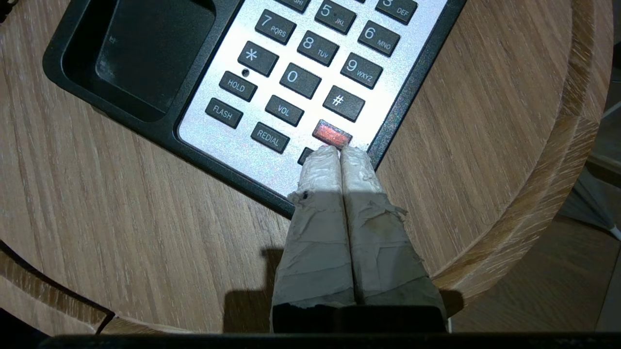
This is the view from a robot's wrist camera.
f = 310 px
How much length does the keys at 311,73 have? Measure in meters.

roughly 0.015 m

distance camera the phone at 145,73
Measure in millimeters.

roughly 140 mm

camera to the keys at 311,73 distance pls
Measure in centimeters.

roughly 12.7 cm

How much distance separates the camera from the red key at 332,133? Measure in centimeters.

roughly 12.7 cm

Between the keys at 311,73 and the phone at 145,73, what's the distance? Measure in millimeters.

roughly 76 mm

